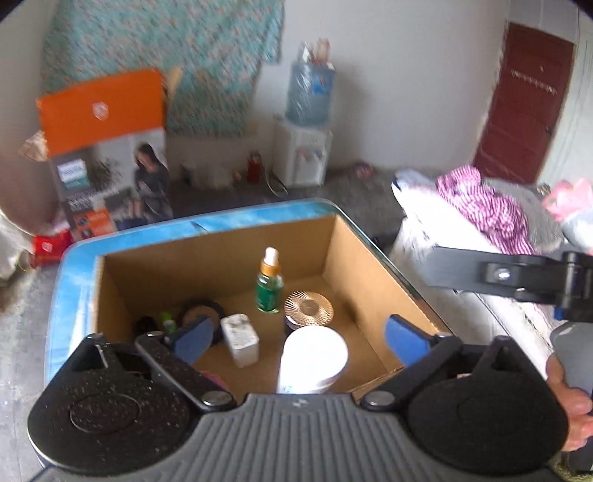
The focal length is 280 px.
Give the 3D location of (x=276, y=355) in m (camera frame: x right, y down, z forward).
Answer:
(-0.027, 0.125, 0.323)

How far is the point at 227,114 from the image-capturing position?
142.8 centimetres

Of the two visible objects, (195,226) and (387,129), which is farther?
(387,129)

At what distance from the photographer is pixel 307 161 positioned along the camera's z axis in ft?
5.260

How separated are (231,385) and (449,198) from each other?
0.571 meters

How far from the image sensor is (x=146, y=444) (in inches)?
1.58

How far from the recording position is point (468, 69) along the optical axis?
5.689 feet

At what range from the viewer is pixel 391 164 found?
2.145 m

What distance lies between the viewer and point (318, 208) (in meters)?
0.603

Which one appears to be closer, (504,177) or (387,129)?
(387,129)

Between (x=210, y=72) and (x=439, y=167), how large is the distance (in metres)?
2.213

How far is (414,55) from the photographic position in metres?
1.528

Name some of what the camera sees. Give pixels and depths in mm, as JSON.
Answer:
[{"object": "green dropper bottle", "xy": [270, 286], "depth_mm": 338}, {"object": "cardboard box", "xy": [356, 260], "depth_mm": 345}, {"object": "white jar", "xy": [313, 358], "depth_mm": 210}, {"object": "gold-lidded jar", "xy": [309, 309], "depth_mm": 327}, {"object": "white charger", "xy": [239, 339], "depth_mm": 279}]

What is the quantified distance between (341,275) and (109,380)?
0.348m

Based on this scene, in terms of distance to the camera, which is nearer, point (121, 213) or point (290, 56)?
point (121, 213)

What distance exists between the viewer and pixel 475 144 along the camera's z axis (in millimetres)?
2385

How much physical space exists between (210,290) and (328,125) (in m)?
1.440

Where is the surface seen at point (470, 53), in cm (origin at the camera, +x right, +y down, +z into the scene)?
(155.8, -179.7, 162.3)
